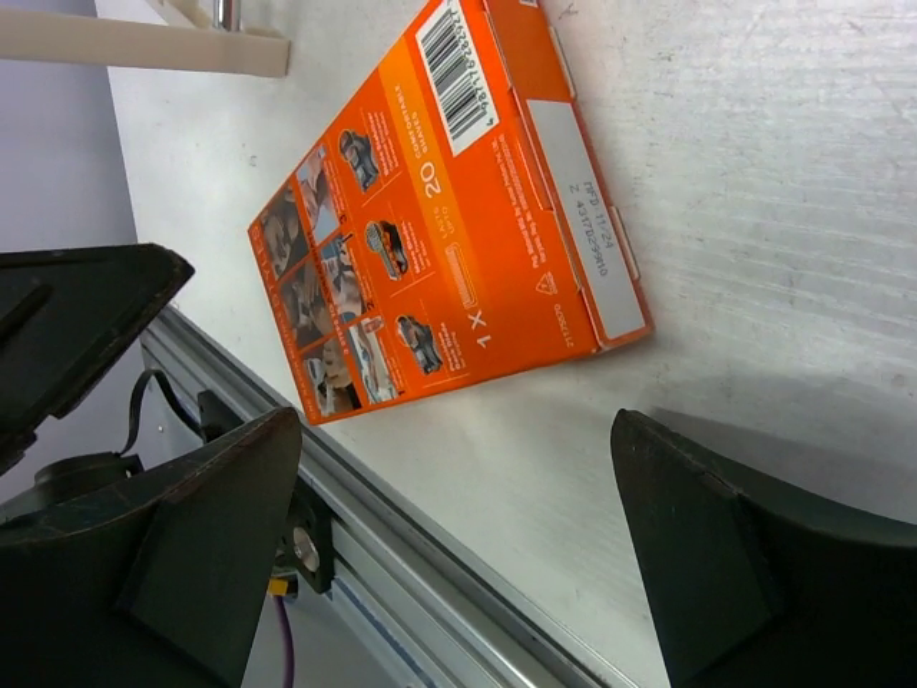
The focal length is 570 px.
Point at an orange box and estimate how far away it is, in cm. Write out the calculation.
Location: (440, 250)
Edge pixels: (382, 60), (482, 380)
Size in pixels = sqrt((482 - 382)^2 + (380 - 60)^2) = 335 px
True size ≈ 9.6 cm
Distance from the camera = focal length * true size / size in pixels = 570 * 9.6 / 335 = 16.3 cm
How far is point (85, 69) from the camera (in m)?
0.502
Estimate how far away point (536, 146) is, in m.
0.131
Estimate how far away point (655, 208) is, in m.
0.136
